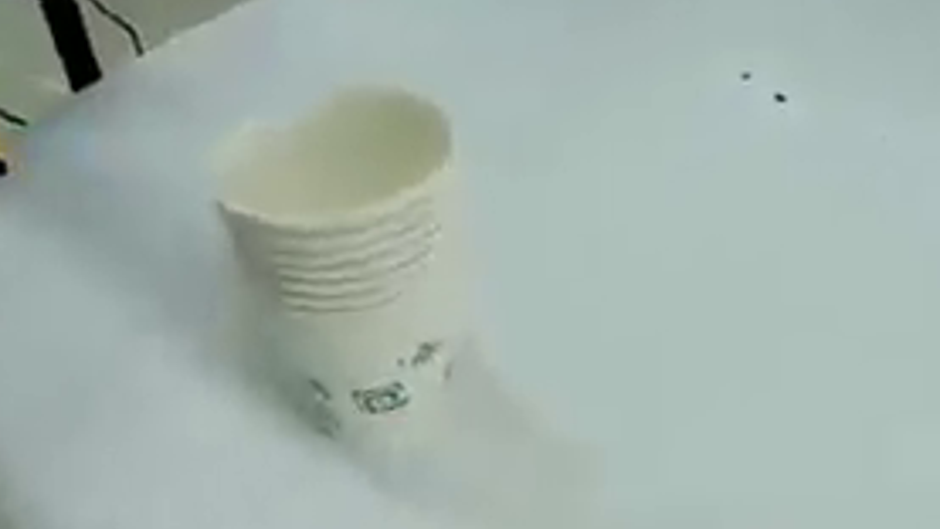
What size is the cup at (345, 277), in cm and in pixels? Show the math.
Actual size: about 11.8 cm
Edge pixels: (327, 102), (363, 439)
Size in pixels = sqrt((363 - 327)^2 + (439 - 102)^2) = 339 px
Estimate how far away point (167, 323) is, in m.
0.332
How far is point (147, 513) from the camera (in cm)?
25.1
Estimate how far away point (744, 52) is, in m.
0.493
